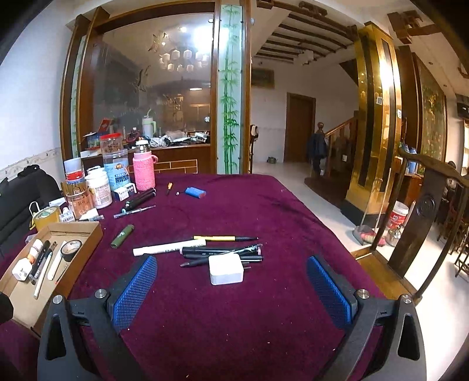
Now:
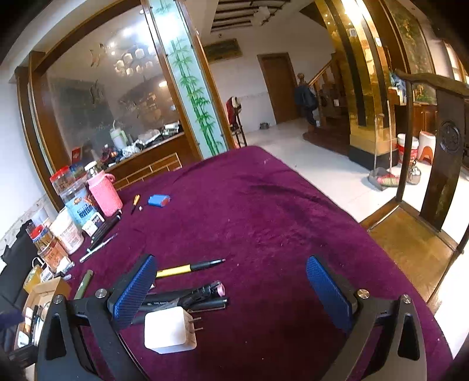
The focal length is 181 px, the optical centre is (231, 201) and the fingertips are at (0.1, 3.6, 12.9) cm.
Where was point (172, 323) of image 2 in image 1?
[232, 261]
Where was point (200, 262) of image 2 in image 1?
[242, 236]
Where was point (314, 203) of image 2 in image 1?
[315, 223]
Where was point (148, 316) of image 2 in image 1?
[211, 257]
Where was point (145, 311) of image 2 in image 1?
[201, 257]
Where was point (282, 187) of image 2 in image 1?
[294, 209]
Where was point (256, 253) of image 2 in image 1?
[278, 239]
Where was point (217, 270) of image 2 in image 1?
[252, 243]
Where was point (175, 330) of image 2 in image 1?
[235, 265]
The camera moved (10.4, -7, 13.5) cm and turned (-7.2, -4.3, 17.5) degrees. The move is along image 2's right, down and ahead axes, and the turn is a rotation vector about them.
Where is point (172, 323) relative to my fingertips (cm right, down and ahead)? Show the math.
Match in image 1: (232, 261)
Lens distortion: too large to triangulate
Depth ≈ 14.3 cm
Right of the camera ≈ -5.9 cm
Down from the camera ≈ 12.1 cm
From the fingertips = (right, down, depth) − fingertips = (-5.9, 12.1, 14.3) − (0.1, 3.6, 12.9) = (-6.0, 8.5, 1.4) cm
If I closed now, would that point be between the fingertips? no
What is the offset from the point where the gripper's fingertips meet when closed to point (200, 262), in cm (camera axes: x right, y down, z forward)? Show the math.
Match in image 1: (242, 236)
Lens distortion: small
Corrected for the turn = (242, 236) rotated by (7.2, 4.3, -17.5) degrees = (262, 206)
Parallax in x = 262 − 200 = 62 px
Pixels from centre = 262 − 231 = 31 px
Depth = (focal length × move right − pixels from centre × move ahead) ÷ parallax = (181 × 10.4 − 31 × 13.5) ÷ 62 = (1882.4 − 418.5) ÷ 62 = 1463.9 ÷ 62 = 23.6 cm
Right of the camera ≈ -4.2 cm
Down from the camera ≈ 8.3 cm
From the fingertips = (right, down, depth) − fingertips = (-4.2, 8.3, 23.6) − (0.1, 3.6, 12.9) = (-4.3, 4.7, 10.7) cm
If I closed now, would that point be between the fingertips? no
